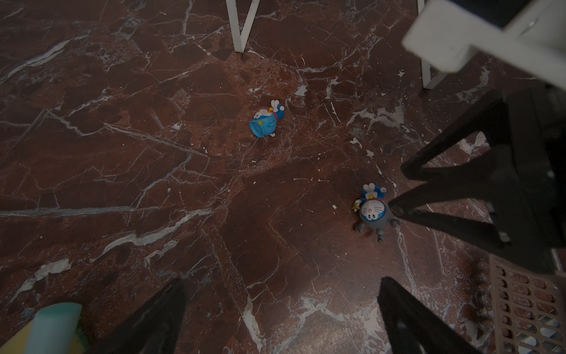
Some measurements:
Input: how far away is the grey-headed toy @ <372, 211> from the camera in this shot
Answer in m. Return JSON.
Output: {"result_m": 0.207}
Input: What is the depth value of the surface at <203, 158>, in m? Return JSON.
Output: {"result_m": 0.244}
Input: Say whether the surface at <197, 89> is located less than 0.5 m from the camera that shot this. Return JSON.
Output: {"result": true}
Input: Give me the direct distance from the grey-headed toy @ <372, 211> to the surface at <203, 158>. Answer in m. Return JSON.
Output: {"result_m": 0.202}
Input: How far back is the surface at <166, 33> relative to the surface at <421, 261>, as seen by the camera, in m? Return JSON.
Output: {"result_m": 0.090}
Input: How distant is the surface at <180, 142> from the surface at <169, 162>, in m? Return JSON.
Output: {"result_m": 0.028}
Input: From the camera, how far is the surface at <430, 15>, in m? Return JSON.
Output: {"result_m": 0.084}
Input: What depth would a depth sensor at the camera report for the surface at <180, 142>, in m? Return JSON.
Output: {"result_m": 0.249}
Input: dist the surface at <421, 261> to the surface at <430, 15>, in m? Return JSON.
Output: {"result_m": 0.219}
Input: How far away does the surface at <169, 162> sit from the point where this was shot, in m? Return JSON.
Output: {"result_m": 0.240}
